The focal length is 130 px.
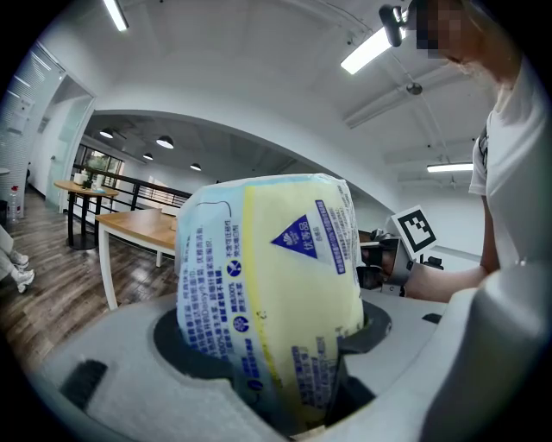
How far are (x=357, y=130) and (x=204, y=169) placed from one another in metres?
6.788

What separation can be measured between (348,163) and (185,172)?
7.462 m

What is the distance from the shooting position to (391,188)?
2.948 metres

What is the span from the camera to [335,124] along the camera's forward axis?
2202 mm

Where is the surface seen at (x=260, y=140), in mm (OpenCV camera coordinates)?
(-238, -1262, 1863)

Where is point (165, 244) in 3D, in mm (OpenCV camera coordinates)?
(-552, 123, 530)

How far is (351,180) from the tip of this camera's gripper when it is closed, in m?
2.903

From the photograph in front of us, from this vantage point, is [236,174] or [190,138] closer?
[190,138]

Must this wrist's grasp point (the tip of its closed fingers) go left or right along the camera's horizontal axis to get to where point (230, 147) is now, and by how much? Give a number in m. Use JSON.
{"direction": "left", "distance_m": 2.009}

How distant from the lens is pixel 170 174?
5.691 meters

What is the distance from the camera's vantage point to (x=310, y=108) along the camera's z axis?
200.4 centimetres

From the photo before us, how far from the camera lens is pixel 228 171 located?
21.294ft

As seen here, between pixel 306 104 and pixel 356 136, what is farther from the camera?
pixel 356 136

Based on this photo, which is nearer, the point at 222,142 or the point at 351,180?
the point at 351,180

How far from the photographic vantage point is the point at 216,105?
1544mm

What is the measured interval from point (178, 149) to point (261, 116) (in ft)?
20.170

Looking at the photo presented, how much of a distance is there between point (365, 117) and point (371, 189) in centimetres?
157.6

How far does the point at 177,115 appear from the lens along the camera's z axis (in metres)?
1.386

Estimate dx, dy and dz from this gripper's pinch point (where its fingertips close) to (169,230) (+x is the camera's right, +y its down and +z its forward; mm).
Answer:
(-687, 10, 586)

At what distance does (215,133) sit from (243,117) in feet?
11.865

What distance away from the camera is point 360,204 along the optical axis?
14.850 feet

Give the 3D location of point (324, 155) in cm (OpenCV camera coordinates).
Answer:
(90.5, -119.6, 219.5)

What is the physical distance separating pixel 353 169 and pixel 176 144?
7.498 metres

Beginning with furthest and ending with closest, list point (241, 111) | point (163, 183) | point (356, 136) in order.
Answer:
1. point (163, 183)
2. point (356, 136)
3. point (241, 111)

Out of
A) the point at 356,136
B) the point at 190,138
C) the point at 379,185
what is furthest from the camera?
the point at 190,138

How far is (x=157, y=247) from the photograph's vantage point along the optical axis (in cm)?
52.1
